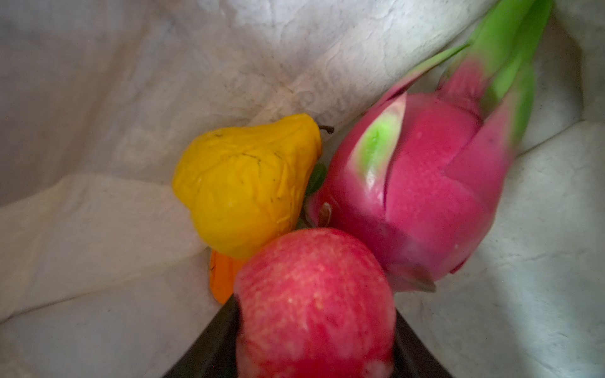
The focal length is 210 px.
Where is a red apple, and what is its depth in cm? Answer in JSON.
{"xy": [347, 327], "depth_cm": 6.1}
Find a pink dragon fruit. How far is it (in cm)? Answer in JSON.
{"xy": [410, 191], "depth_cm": 8.2}
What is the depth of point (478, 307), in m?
0.130
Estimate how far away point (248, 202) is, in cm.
8.1
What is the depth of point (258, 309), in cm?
6.7
